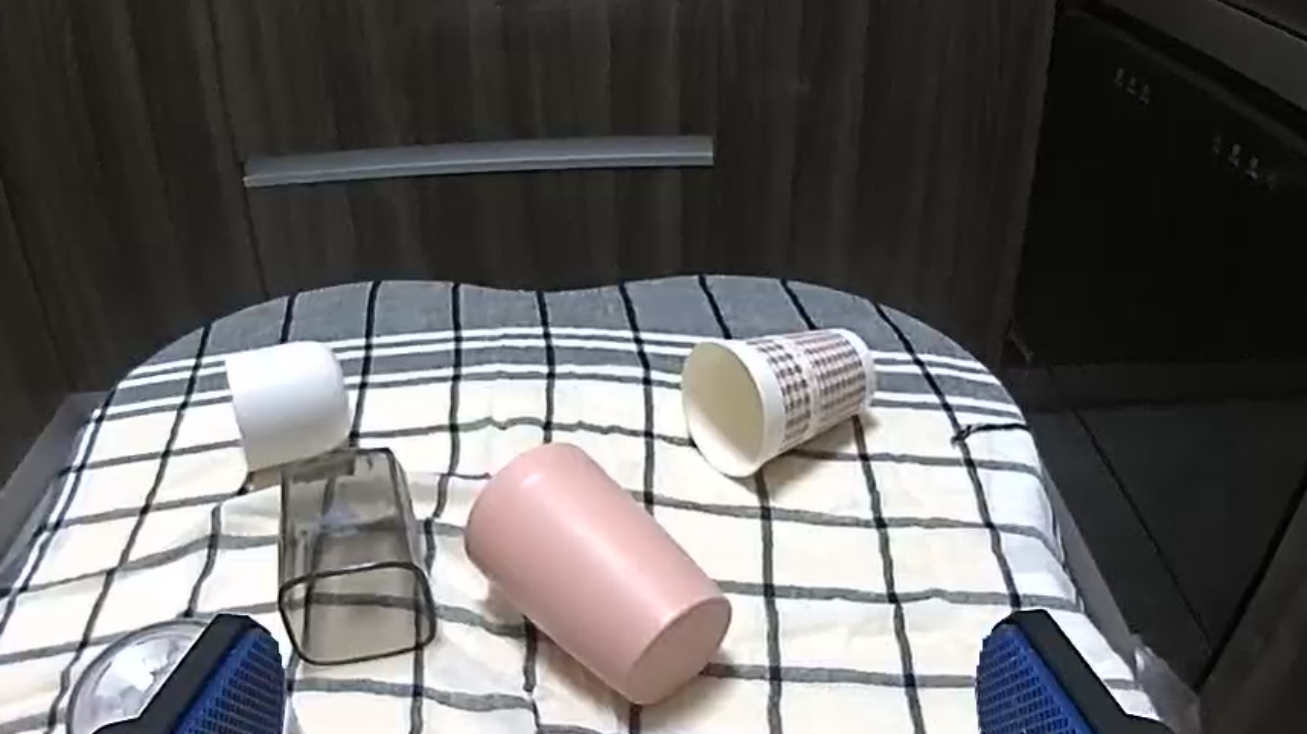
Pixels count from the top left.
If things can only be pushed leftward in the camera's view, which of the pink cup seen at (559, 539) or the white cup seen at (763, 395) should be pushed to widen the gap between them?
the pink cup
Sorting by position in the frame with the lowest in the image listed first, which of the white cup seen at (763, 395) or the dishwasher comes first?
the white cup
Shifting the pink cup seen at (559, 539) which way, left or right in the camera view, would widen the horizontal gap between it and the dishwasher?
left
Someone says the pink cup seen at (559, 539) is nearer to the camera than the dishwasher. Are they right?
yes
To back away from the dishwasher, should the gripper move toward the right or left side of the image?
left
